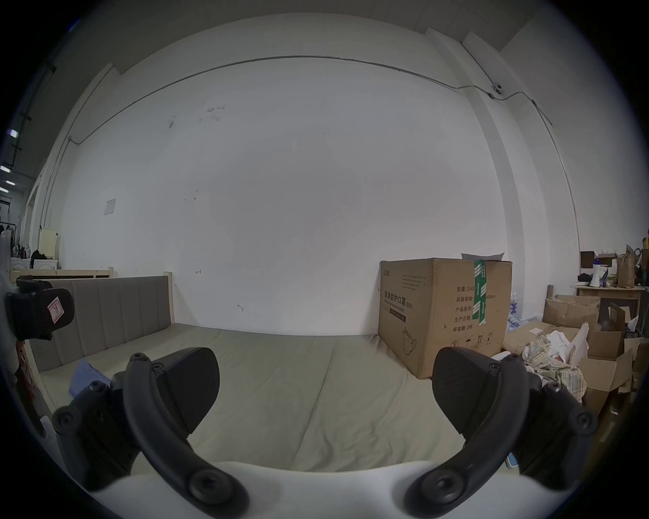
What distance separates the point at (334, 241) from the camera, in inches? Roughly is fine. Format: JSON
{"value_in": 49}

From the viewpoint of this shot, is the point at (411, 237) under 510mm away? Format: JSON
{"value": false}

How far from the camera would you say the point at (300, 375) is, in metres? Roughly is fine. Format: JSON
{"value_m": 0.69}

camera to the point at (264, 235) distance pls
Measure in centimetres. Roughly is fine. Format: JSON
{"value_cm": 121}

